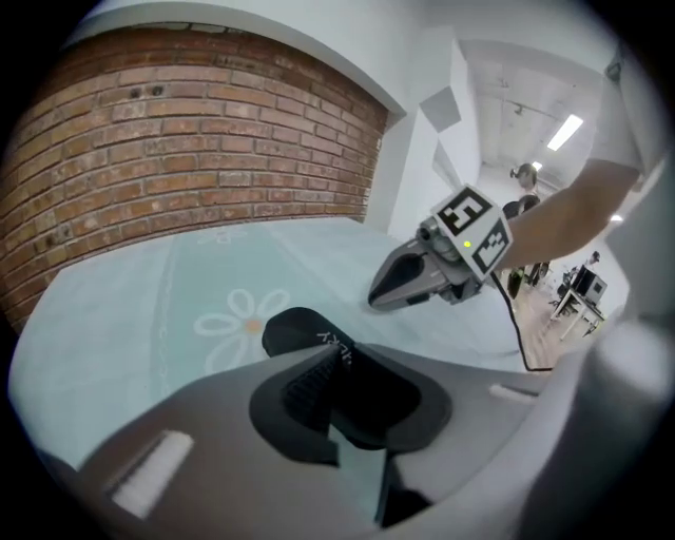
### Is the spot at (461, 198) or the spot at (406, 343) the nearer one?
The spot at (461, 198)

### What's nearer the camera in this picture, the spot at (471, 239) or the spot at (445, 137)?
The spot at (471, 239)

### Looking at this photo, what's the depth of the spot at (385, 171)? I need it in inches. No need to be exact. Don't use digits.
Thirty-four inches

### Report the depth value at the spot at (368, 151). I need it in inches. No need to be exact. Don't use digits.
Thirty-one inches

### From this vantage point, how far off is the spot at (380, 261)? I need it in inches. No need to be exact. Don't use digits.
Seventeen inches

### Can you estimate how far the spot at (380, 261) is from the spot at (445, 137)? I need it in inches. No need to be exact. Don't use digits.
Sixty-three inches

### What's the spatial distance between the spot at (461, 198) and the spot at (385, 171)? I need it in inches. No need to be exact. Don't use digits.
Thirty-five inches

